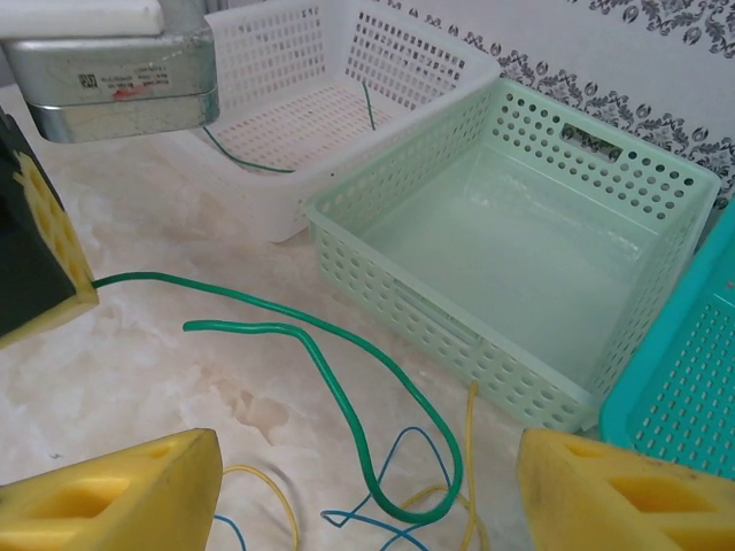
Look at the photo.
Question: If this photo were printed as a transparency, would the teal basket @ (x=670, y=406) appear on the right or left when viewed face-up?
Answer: right

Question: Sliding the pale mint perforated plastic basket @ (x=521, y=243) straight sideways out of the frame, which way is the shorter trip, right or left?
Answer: right

